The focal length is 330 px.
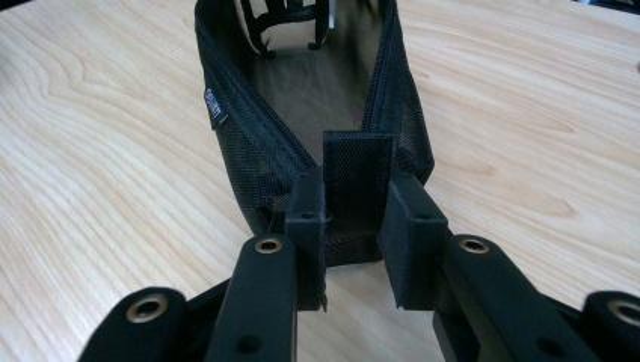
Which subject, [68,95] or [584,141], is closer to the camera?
[584,141]

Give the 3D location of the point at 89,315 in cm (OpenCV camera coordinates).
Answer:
(-10.2, 6.0, 14.4)

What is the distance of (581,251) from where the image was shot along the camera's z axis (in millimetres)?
153

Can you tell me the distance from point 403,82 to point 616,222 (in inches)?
5.20

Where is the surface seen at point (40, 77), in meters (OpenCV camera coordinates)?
(-0.227, -0.084, 0.265)

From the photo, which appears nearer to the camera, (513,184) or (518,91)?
(513,184)

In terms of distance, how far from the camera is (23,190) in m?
0.191

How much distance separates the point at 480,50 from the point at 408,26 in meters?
0.067

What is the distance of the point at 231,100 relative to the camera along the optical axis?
126mm

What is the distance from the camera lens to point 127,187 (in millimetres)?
189

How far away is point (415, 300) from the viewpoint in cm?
8.2

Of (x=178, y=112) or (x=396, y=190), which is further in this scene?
(x=178, y=112)

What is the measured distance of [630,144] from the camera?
0.194 metres

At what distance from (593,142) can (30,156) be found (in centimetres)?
35.1

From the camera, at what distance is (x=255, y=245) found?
72 millimetres

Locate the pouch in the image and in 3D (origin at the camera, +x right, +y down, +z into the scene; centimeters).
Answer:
[302,83], at (-1.2, -7.1, 24.1)

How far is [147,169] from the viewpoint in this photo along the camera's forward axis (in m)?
0.197

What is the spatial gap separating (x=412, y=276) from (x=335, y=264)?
67 mm
